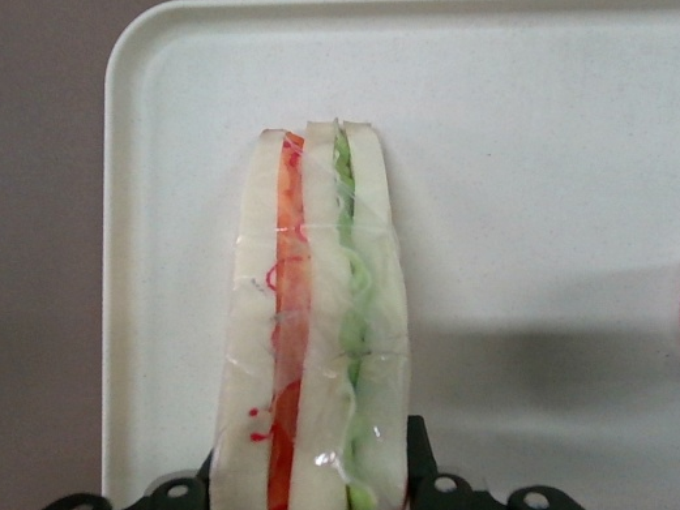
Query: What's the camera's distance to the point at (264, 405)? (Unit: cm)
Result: 12.3 cm.
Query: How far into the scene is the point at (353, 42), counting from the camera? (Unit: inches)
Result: 8.1 in.
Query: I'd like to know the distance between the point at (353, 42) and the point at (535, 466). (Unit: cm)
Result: 18.6 cm.
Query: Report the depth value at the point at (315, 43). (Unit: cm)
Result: 20.8 cm.
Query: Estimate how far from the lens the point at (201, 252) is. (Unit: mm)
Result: 217 mm.
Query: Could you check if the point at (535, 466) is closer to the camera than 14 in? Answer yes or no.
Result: Yes.
